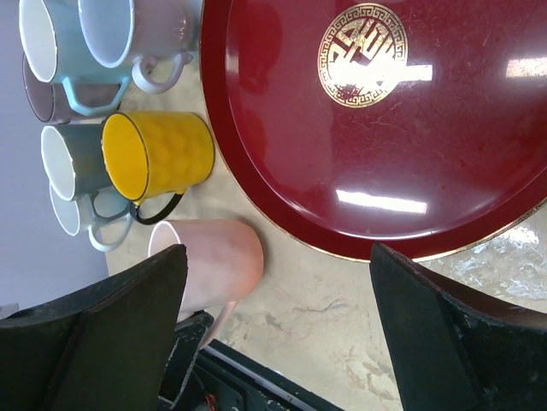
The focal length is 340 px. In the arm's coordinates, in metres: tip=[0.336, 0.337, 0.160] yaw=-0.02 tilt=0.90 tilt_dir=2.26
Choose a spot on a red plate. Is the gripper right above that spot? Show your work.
Red plate: pixel (388, 123)
Where the gripper would land: (394, 200)
Error right in the image ≈ -0.008 m
Error up in the image ≈ 0.057 m
Image right, in the arm's axes = (cos(yaw), sin(yaw)) = (cos(-0.02), sin(-0.02)) = (1.000, -0.020)
Image up, in the arm's axes = (-sin(yaw), cos(yaw)) = (0.020, 1.000)
Move = error right · image right + error up · image up = -0.008 · (1.000, -0.020) + 0.057 · (0.020, 1.000) = (-0.007, 0.057) m
New position = tip + move = (0.336, 0.337) + (-0.007, 0.057) = (0.329, 0.394) m
Length of the move = √((-0.007)² + 0.057²) = 0.057 m
Lined up (within 0.02 m)? 0.057 ≥ 0.02, so no
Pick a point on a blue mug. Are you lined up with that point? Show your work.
Blue mug: pixel (60, 57)
Where the gripper would land: (394, 200)
Error right in the image ≈ -0.277 m
Error up in the image ≈ 0.117 m
Image right, in the arm's axes = (cos(yaw), sin(yaw)) = (cos(-0.02), sin(-0.02)) = (1.000, -0.020)
Image up, in the arm's axes = (-sin(yaw), cos(yaw)) = (0.020, 1.000)
Move = error right · image right + error up · image up = -0.277 · (1.000, -0.020) + 0.117 · (0.020, 1.000) = (-0.275, 0.123) m
New position = tip + move = (0.336, 0.337) + (-0.275, 0.123) = (0.061, 0.460) m
Length of the move = √((-0.275)² + 0.123²) = 0.301 m
Lined up (within 0.02 m)? 0.301 ≥ 0.02, so no
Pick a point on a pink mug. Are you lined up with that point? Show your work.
Pink mug: pixel (225, 253)
Where the gripper would land: (394, 200)
Error right in the image ≈ -0.134 m
Error up in the image ≈ -0.058 m
Image right, in the arm's axes = (cos(yaw), sin(yaw)) = (cos(-0.02), sin(-0.02)) = (1.000, -0.020)
Image up, in the arm's axes = (-sin(yaw), cos(yaw)) = (0.020, 1.000)
Move = error right · image right + error up · image up = -0.134 · (1.000, -0.020) + (-0.058) · (0.020, 1.000) = (-0.135, -0.055) m
New position = tip + move = (0.336, 0.337) + (-0.135, -0.055) = (0.201, 0.282) m
Length of the move = √((-0.135)² + (-0.055)²) = 0.146 m
Lined up (within 0.02 m)? 0.146 ≥ 0.02, so no
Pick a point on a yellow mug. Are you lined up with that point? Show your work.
Yellow mug: pixel (158, 153)
Where the gripper would land: (394, 200)
Error right in the image ≈ -0.193 m
Error up in the image ≈ 0.031 m
Image right, in the arm's axes = (cos(yaw), sin(yaw)) = (cos(-0.02), sin(-0.02)) = (1.000, -0.020)
Image up, in the arm's axes = (-sin(yaw), cos(yaw)) = (0.020, 1.000)
Move = error right · image right + error up · image up = -0.193 · (1.000, -0.020) + 0.031 · (0.020, 1.000) = (-0.192, 0.035) m
New position = tip + move = (0.336, 0.337) + (-0.192, 0.035) = (0.144, 0.372) m
Length of the move = √((-0.192)² + 0.035²) = 0.195 m
Lined up (within 0.02 m)? 0.195 ≥ 0.02, so no
